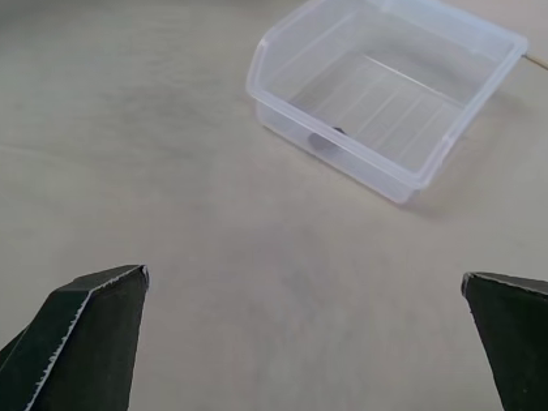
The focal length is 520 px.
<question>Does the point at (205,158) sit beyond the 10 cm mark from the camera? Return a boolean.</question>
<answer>True</answer>
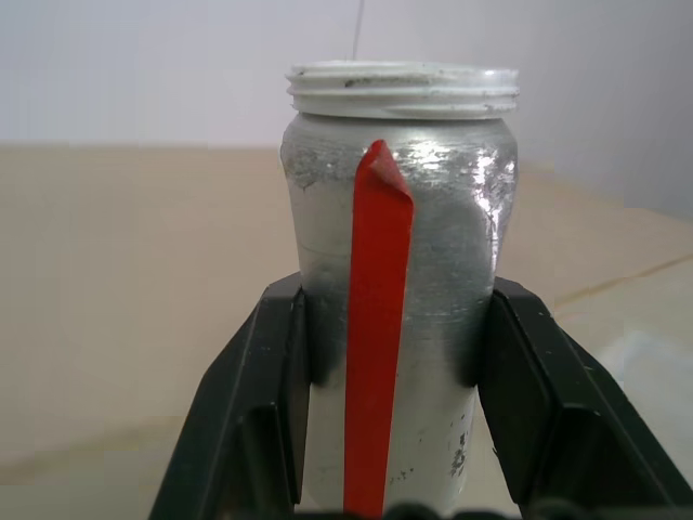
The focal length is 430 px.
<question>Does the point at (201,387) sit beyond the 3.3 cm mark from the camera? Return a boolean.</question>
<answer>True</answer>
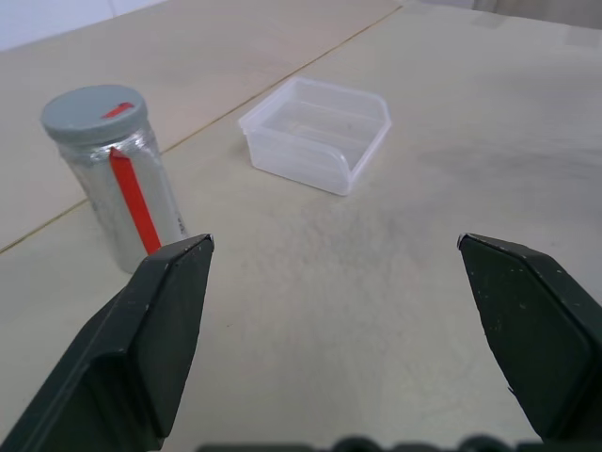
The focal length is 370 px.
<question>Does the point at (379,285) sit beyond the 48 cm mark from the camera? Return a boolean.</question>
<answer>False</answer>
